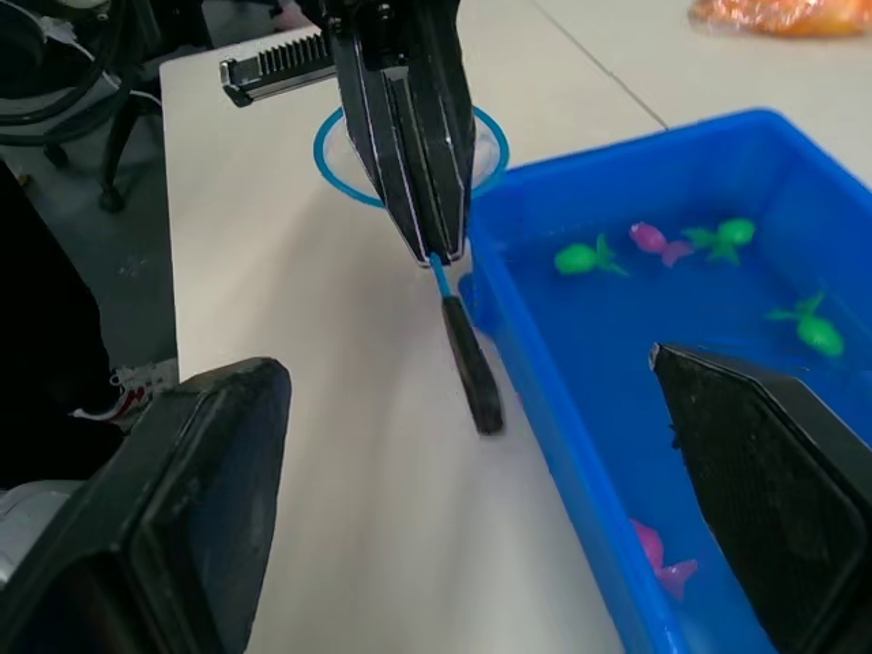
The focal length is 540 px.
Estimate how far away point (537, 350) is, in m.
0.212
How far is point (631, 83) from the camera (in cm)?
44.9
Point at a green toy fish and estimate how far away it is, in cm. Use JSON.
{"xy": [579, 258], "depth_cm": 30.8}
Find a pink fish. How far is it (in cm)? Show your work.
Pixel: (646, 235)
Endpoints: (630, 233), (682, 256)
Size in pixels = sqrt((682 - 630)**2 + (256 - 233)**2) = 57 px
Actual size ~ 3.3 cm
Depth = focal length * actual size / size in pixels = 540 * 3.3 / 57 = 31.3 cm
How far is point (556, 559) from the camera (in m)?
0.229
